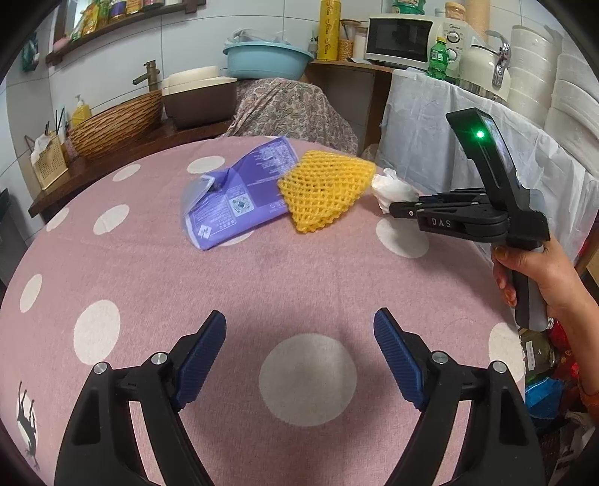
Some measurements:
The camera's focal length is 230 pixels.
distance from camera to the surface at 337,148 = 87.0 cm
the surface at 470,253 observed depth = 23.8 cm
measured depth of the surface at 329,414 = 12.5 cm
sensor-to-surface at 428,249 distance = 23.9 cm
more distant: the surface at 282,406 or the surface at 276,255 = the surface at 276,255
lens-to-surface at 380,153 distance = 70.3 cm
